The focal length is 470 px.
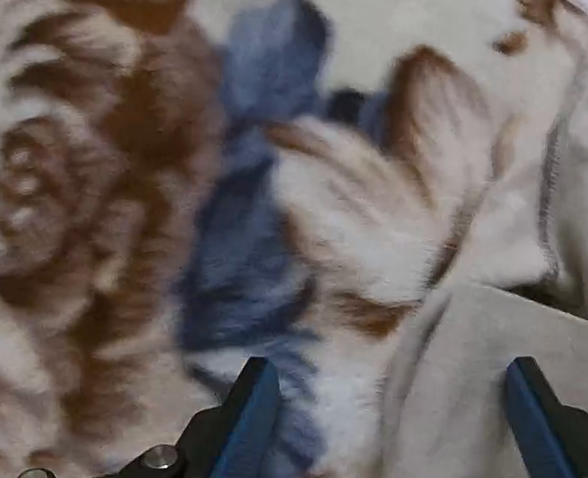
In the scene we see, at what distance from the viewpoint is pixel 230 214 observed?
0.129 meters

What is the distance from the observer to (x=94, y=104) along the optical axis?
124mm

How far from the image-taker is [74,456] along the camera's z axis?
0.367 feet

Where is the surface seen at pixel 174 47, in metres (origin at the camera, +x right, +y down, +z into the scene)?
(-0.039, -0.058, 0.130)

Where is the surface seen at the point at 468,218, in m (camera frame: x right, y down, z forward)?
(0.056, -0.007, 0.140)

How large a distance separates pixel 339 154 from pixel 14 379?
4.68 inches

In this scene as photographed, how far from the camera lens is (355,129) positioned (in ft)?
0.453

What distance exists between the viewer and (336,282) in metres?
0.132

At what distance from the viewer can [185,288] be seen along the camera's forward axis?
0.411 ft

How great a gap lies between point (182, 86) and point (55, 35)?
4.8 centimetres

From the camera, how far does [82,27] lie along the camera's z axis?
0.408 ft

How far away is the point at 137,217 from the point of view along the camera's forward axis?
125mm

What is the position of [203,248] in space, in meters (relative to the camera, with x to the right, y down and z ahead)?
(-0.026, 0.003, 0.127)

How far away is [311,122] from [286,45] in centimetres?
2.7

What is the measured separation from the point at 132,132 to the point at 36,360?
0.232ft

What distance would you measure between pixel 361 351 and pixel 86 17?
0.136m

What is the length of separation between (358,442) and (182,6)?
14.5cm

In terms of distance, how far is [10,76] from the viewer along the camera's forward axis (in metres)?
0.118
